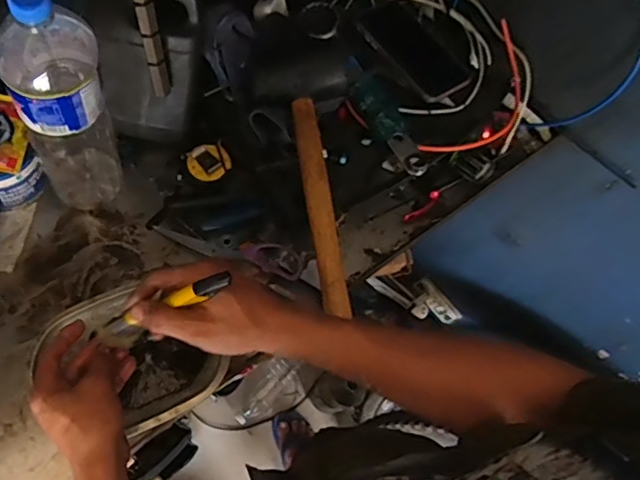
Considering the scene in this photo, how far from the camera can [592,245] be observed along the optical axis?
856 millimetres

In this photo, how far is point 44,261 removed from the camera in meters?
0.593

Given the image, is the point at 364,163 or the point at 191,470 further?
the point at 191,470

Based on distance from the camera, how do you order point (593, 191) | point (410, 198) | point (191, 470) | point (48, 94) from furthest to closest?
1. point (191, 470)
2. point (593, 191)
3. point (410, 198)
4. point (48, 94)

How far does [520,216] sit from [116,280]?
25.19 inches

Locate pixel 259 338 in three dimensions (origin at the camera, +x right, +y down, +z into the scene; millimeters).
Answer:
(-52, 83, 442)

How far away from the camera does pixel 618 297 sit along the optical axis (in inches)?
35.18

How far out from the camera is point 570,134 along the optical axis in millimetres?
794

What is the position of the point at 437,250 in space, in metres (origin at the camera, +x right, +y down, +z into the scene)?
(0.223, 0.021, 1.127)

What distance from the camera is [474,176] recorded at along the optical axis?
28.88 inches

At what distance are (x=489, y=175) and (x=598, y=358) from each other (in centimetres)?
46.5

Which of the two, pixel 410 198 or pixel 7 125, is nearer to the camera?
pixel 7 125

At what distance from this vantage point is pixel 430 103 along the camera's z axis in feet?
2.228

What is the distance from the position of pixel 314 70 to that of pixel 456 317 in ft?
2.649

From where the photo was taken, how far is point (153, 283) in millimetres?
453

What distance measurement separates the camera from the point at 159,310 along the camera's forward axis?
43.8 cm

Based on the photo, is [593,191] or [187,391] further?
[593,191]

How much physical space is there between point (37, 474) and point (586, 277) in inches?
32.38

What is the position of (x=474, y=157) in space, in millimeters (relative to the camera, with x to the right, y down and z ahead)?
(186, -102, 723)

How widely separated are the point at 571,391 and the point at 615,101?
0.444 metres

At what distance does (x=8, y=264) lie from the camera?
57.0cm

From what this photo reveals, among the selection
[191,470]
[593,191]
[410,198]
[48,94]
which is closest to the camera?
[48,94]

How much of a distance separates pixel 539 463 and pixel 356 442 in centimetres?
35.9
